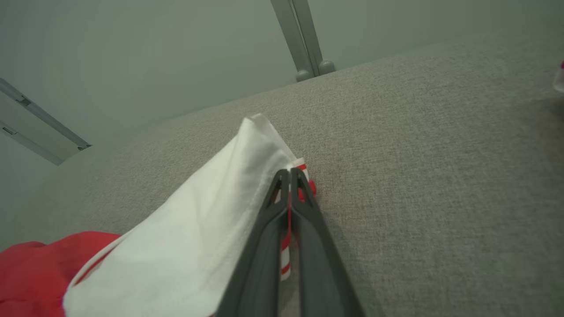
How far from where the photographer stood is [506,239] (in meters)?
0.10

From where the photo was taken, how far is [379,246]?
11.4cm

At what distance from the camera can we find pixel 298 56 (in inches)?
20.32

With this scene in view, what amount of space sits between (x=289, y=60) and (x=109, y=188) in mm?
443

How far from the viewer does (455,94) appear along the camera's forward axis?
164 millimetres

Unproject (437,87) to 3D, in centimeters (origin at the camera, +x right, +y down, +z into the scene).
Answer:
(12.8, -5.7, 17.6)

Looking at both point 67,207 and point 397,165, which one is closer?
point 397,165

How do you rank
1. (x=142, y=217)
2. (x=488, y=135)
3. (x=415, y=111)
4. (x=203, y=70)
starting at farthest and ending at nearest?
(x=203, y=70) > (x=142, y=217) > (x=415, y=111) > (x=488, y=135)

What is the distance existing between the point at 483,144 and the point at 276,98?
19.2cm

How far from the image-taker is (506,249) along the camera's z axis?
0.307 feet

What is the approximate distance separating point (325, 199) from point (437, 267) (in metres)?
0.07

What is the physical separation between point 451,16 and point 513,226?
510 mm

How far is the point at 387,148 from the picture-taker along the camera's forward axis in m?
0.15

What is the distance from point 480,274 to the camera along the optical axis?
0.303 feet

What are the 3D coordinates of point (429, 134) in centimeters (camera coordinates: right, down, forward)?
(10.2, -1.5, 14.8)

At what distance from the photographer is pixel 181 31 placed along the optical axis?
1.609 feet

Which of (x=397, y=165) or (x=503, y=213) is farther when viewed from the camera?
(x=397, y=165)
